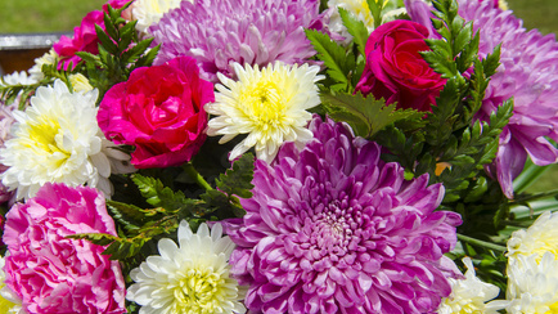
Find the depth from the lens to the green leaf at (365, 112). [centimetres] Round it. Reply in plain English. The green leaf at (365, 112) lies at roughly 37 cm from the camera.
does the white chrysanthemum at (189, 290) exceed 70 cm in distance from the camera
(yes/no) No.
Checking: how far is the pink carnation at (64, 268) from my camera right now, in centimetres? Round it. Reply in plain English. The z-distance from the camera to the pink carnation at (64, 268) is 38 cm.
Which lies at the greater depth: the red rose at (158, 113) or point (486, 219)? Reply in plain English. Depth comparison of the red rose at (158, 113) and point (486, 219): the farther is point (486, 219).
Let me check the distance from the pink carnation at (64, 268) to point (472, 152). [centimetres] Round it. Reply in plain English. Point (472, 152) lies at a distance from the pink carnation at (64, 268) of about 21 cm.
